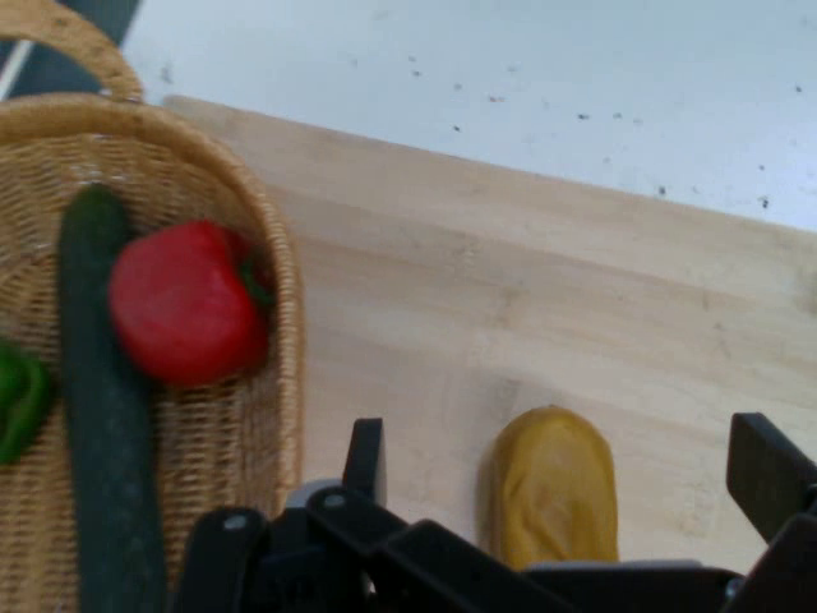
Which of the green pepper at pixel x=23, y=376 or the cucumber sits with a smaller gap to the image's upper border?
The green pepper.
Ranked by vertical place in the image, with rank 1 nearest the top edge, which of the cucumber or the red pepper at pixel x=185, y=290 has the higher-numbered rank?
The cucumber.
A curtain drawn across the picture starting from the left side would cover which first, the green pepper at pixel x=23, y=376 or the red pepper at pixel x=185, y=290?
The green pepper.
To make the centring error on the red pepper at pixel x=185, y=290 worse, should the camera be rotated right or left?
Right.
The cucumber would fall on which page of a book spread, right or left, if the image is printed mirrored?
Right.
